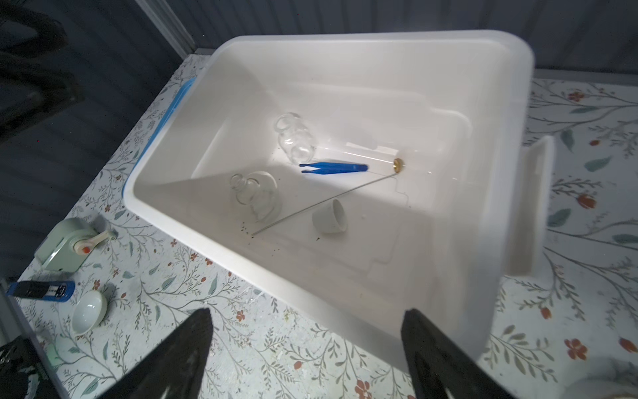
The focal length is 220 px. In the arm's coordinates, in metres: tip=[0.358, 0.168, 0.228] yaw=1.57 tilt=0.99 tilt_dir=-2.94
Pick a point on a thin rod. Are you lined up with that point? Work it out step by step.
Thin rod: pixel (357, 187)
Spot straight below the gripper: (325, 321)
Gap right in the picture ≈ 0.023 m
Gap up in the picture ≈ 0.169 m
Picture right, in the arm's axes = (cos(yaw), sin(yaw)) = (cos(1.57), sin(1.57)) = (0.001, 1.000)
Picture up, in the arm's axes = (-sin(yaw), cos(yaw)) = (-1.000, 0.001)
Move = gap right × picture right + gap up × picture up = 0.023 × (0.001, 1.000) + 0.169 × (-1.000, 0.001) = (-0.169, 0.023) m
Goal = tip + move = (0.358, 0.168) + (-0.169, 0.023) = (0.189, 0.191) m
Distance to move = √((-0.169)² + 0.023²) = 0.171 m
Lined up (within 0.02 m)? 0.171 ≥ 0.02, so no
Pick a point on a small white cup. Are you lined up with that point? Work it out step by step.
Small white cup: pixel (329, 216)
Spot straight below the gripper: (325, 321)
Gap right in the picture ≈ -0.021 m
Gap up in the picture ≈ 0.125 m
Picture right, in the arm's axes = (cos(yaw), sin(yaw)) = (cos(1.57), sin(1.57)) = (0.001, 1.000)
Picture up, in the arm's axes = (-sin(yaw), cos(yaw)) = (-1.000, 0.001)
Move = gap right × picture right + gap up × picture up = -0.021 × (0.001, 1.000) + 0.125 × (-1.000, 0.001) = (-0.125, -0.021) m
Goal = tip + move = (0.358, 0.168) + (-0.125, -0.021) = (0.233, 0.147) m
Distance to move = √((-0.125)² + (-0.021)²) = 0.127 m
Lined up (within 0.02 m)? 0.127 ≥ 0.02, so no
